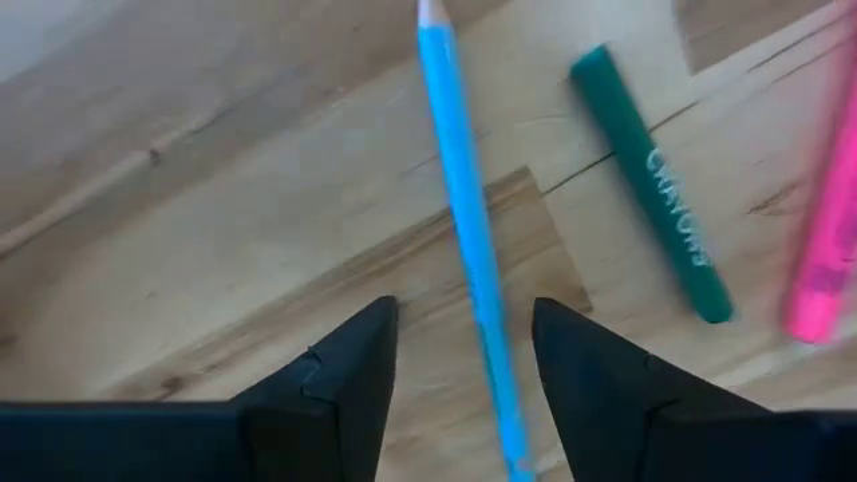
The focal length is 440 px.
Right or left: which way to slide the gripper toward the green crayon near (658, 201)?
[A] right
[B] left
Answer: [A] right
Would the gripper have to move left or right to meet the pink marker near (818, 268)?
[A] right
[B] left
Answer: [A] right
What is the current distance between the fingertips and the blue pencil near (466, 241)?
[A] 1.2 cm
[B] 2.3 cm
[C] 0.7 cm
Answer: [B] 2.3 cm
